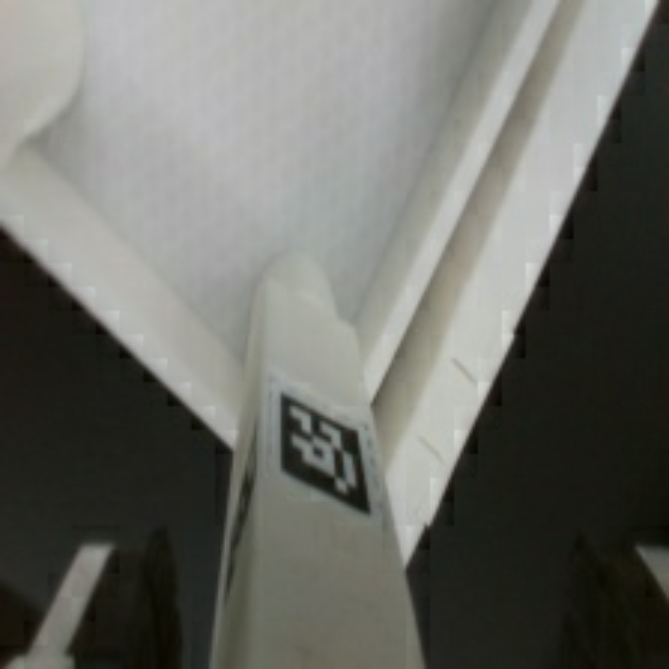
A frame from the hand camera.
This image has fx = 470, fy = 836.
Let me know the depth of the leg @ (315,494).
3.7 inches.
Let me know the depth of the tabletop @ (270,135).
6.6 inches.
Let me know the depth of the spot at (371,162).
6.8 inches.
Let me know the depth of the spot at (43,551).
7.7 inches.
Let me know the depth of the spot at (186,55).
6.3 inches.
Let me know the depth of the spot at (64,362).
7.0 inches.
